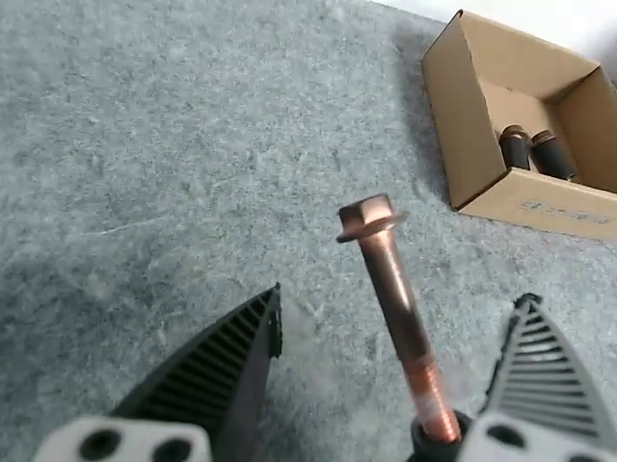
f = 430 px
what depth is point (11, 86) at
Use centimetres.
Approx. 22.2 cm.
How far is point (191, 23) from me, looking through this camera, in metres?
Approx. 0.288 m.
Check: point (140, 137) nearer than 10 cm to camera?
No.
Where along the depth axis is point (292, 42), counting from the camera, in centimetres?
Approx. 31.6 cm.
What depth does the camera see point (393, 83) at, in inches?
Approx. 13.4 in.
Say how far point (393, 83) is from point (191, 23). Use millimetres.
Approx. 155 mm.
